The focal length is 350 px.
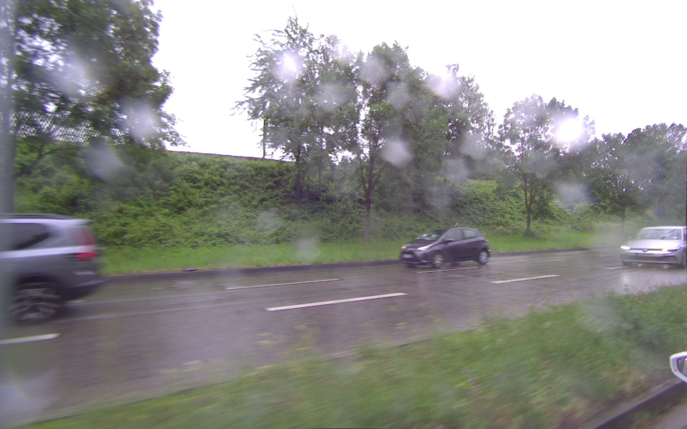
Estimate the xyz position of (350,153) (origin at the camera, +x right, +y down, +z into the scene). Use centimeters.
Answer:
(25, -357, 2048)

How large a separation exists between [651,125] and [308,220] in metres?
57.0

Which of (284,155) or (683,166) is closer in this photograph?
(284,155)

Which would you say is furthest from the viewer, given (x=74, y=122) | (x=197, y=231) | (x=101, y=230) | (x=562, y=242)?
(x=562, y=242)

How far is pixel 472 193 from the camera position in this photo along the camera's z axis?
120 ft

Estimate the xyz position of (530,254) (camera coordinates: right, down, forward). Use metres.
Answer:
(10.85, 2.13, 20.74)

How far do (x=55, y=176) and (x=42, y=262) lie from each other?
17.6m

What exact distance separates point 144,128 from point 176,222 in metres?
6.22

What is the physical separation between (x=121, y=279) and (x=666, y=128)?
224 ft

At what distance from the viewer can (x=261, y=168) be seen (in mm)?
27344

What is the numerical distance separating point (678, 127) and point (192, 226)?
65.3 meters

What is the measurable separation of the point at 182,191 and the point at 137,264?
16.4m

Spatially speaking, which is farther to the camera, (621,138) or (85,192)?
(621,138)

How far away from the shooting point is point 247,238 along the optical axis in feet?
60.4

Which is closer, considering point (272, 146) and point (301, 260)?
point (301, 260)

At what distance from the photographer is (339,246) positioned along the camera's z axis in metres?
17.7

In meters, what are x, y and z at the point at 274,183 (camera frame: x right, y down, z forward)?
(-5.43, -2.41, 26.55)

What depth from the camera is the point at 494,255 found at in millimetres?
14770

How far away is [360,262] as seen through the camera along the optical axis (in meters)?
14.4

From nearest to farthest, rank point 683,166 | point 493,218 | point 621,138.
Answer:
point 493,218 → point 621,138 → point 683,166

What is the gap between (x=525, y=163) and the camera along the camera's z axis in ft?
77.5

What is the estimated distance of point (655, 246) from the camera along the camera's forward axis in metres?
12.8

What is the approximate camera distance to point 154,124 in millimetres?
21747
